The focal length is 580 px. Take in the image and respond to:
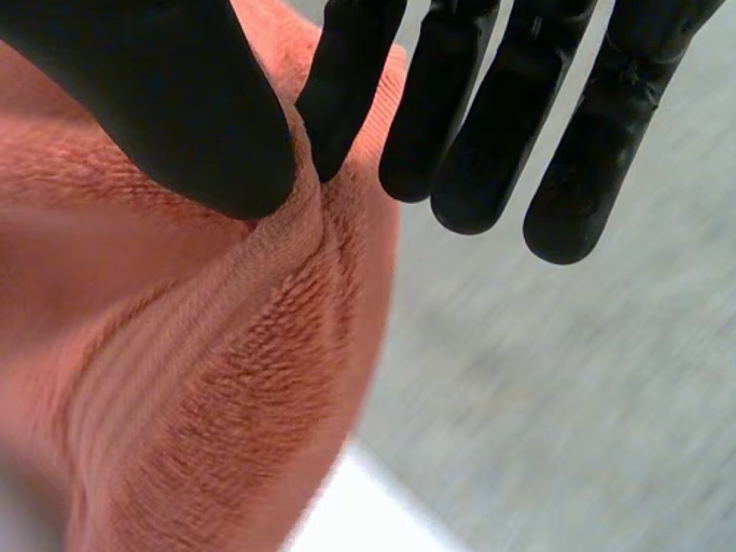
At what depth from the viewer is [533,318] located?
0.569 meters

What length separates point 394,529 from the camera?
52.0 cm

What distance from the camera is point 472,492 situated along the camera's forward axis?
0.581m

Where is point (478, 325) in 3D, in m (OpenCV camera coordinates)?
(0.111, 0.049, 0.582)

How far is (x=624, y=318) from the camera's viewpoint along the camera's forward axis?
0.548 metres

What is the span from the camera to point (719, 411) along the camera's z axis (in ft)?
1.730

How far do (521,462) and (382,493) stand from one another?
0.138 metres

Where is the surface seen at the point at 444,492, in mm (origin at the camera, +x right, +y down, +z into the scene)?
(77, 215, 588)

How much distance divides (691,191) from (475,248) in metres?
0.209

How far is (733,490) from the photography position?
0.524 metres

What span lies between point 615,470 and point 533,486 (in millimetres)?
79

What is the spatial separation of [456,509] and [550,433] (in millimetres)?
122

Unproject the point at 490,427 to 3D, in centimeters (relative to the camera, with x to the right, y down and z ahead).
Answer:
(12.1, 14.9, 57.8)

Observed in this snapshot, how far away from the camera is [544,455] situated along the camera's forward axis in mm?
565

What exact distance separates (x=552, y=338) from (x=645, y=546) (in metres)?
0.208

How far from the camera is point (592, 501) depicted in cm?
55.4

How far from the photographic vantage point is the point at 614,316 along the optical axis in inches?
21.66

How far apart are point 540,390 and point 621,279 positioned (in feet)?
0.433
